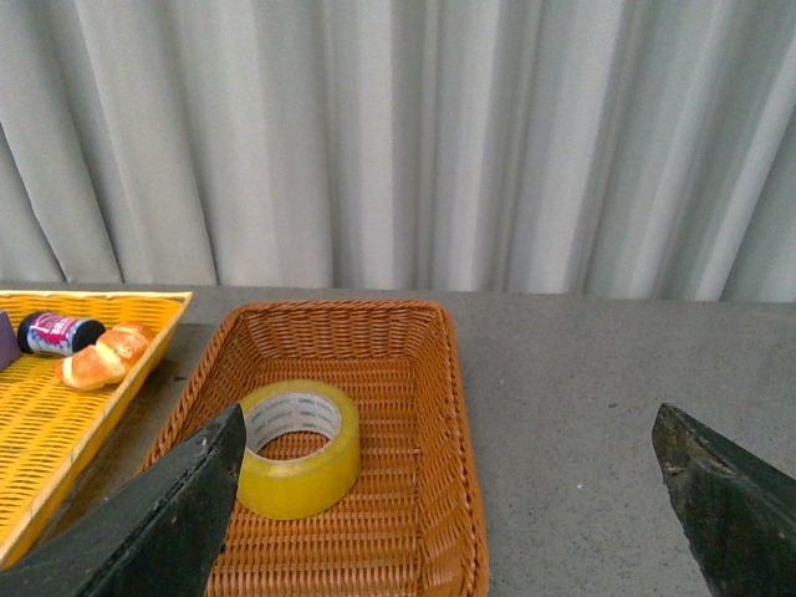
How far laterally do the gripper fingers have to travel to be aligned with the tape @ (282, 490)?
That's 0.093 metres to the left.
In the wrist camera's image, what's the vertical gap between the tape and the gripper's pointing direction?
Looks like 0.229 metres down.
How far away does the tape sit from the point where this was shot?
The depth is 0.361 metres.
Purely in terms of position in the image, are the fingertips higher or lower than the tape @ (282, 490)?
The fingertips are higher in the image.
